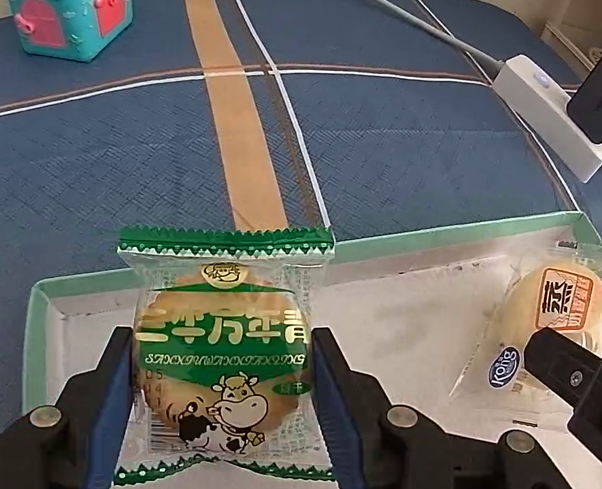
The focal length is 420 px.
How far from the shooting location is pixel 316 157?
0.23 metres

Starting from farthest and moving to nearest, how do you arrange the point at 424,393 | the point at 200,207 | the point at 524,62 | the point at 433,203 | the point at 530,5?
the point at 530,5 > the point at 524,62 > the point at 433,203 > the point at 200,207 > the point at 424,393

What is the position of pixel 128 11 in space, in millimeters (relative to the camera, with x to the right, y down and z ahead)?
(-125, -180, 265)

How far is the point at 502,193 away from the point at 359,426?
0.21 metres

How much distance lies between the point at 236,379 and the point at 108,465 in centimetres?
3.9

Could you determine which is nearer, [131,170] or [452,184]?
[131,170]

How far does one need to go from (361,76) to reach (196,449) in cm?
25.6

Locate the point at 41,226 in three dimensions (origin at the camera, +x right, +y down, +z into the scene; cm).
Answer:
(-12.4, -0.8, 17.4)

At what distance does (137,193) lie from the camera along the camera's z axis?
0.19 m

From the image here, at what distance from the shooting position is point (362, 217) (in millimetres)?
214

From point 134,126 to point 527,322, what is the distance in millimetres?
222

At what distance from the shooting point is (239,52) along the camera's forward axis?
0.27 meters

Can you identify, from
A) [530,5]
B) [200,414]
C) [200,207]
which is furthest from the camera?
[530,5]

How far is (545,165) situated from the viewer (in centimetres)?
27.7

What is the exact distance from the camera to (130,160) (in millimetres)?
203

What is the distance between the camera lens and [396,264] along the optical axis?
0.19 m

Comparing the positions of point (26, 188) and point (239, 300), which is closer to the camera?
point (239, 300)

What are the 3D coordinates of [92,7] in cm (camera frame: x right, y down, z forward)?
(-13.1, -15.8, 21.8)

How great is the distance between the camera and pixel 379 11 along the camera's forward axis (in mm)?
345

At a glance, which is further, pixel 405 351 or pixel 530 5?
pixel 530 5

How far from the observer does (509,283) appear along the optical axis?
0.683 feet

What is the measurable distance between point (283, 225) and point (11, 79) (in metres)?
0.22
